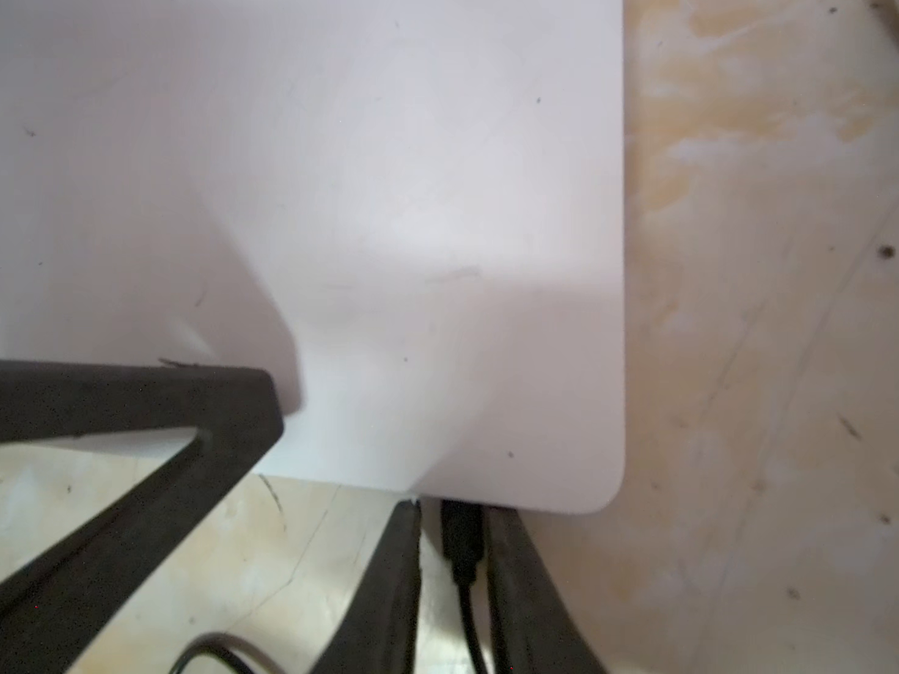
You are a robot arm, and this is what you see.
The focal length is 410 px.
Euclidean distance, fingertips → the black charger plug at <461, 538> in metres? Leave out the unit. 0.003
